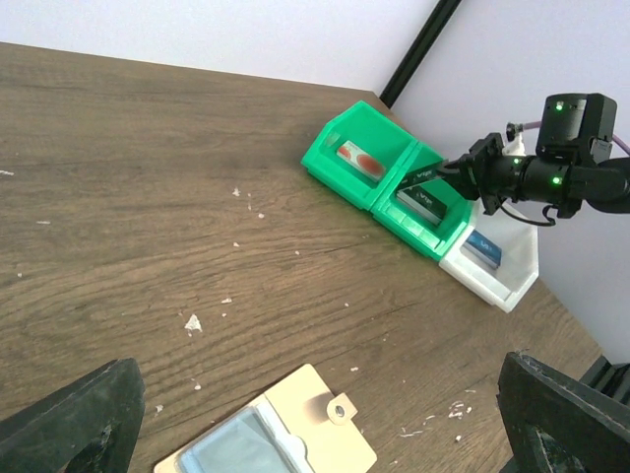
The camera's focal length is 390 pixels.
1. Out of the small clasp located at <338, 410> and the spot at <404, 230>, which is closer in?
small clasp located at <338, 410>
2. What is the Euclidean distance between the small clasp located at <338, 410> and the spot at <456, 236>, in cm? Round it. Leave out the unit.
30
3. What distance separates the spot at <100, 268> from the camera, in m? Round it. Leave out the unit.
0.35
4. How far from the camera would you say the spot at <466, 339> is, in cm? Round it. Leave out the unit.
50
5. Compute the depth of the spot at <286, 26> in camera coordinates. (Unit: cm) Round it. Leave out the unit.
67
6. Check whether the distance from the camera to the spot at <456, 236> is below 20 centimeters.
No.
